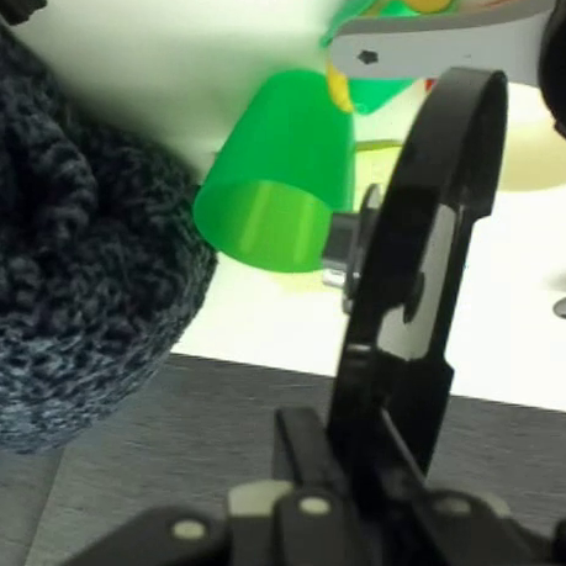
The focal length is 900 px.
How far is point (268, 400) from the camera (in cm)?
103.9
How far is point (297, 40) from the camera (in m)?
0.44
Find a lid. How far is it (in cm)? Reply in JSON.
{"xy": [393, 371], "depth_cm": 16.1}
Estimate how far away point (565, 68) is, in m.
0.32
